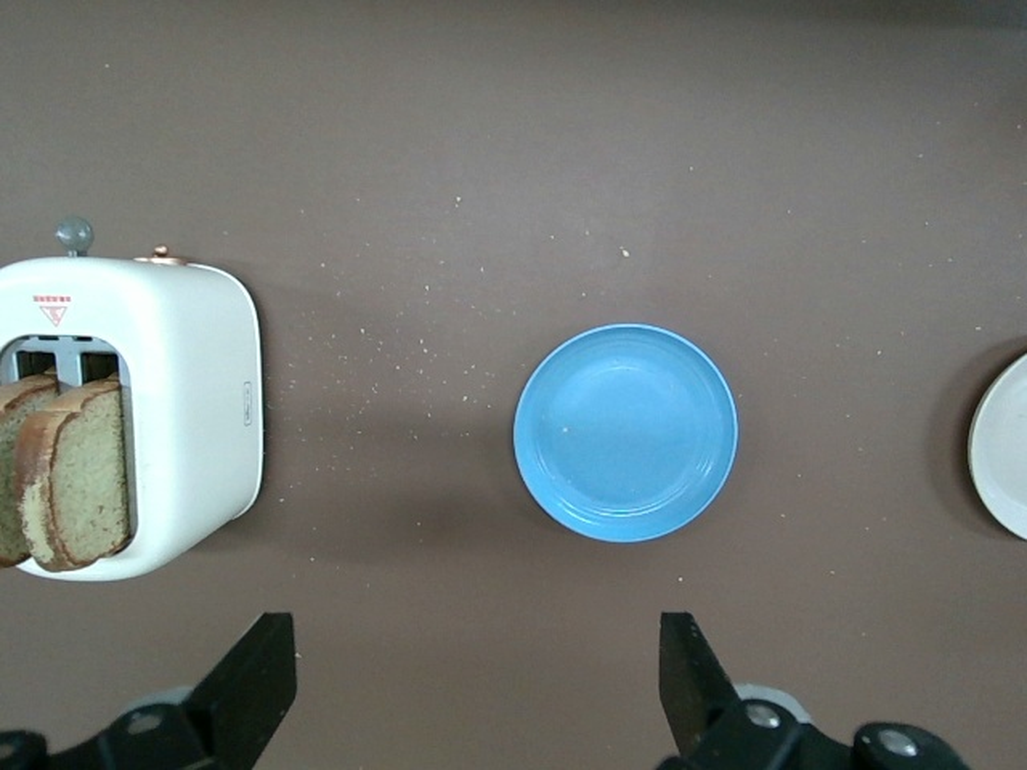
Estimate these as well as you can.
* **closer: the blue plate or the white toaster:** The white toaster
